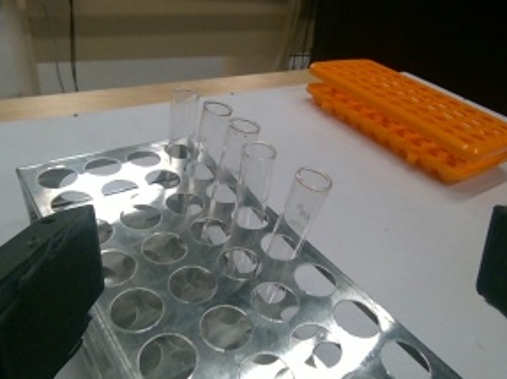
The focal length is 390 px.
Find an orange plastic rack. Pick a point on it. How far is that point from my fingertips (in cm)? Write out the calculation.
Where the fingertips would meet: at (283, 218), depth: about 11.2 cm
Orange plastic rack: at (451, 138), depth: about 38.1 cm
Ahead = object depth - fingertip depth = 38.1 - 11.2 = 26.9 cm
Right of the fingertips: about 19.2 cm
Down from the fingertips: about -7.5 cm
Total distance = sqrt(ahead^2 + right^2 + down^2) = sqrt(26.9^2 + 19.2^2 + (-7.5)^2) = 33.9 cm
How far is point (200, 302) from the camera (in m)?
0.149
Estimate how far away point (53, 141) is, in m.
0.352
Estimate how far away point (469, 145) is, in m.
0.371
